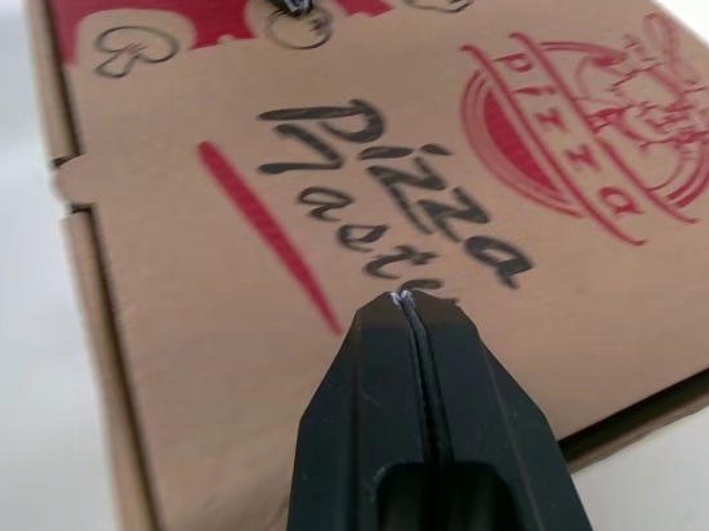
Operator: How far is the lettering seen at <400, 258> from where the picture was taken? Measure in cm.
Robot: Around 11.4 centimeters.
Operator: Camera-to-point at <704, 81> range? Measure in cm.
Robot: Around 14.8 centimeters.
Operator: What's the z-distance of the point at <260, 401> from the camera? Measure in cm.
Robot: Around 9.4 centimeters.
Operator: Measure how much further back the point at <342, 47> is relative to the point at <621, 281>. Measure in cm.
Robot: Around 3.7 centimeters.
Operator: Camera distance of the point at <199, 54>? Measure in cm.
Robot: Around 14.6 centimeters.
